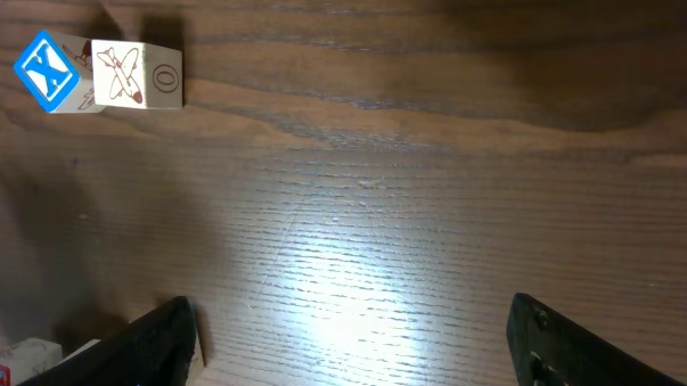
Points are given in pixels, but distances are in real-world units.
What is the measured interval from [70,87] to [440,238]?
19.8cm

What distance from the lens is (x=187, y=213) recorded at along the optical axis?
8.52 inches

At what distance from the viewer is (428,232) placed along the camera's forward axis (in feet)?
0.617

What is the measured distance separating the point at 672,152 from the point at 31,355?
14.81 inches

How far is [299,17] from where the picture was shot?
17.9cm

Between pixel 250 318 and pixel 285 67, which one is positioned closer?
pixel 285 67

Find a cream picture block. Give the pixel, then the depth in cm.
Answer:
(136,76), 17.1 cm

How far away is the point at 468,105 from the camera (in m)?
0.171

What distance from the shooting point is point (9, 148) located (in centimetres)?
23.4

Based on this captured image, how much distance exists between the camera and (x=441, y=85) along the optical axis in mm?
172

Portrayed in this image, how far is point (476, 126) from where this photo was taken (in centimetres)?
17.2

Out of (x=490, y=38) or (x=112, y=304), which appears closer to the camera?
(x=490, y=38)

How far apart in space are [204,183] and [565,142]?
18.5 cm

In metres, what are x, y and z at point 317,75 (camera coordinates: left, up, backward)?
(0.013, 0.058, -0.183)

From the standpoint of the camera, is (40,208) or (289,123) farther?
(40,208)

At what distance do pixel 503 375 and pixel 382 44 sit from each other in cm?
18.2

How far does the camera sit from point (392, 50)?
173 mm

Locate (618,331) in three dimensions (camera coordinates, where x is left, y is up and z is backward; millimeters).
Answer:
(-134, -68, -179)
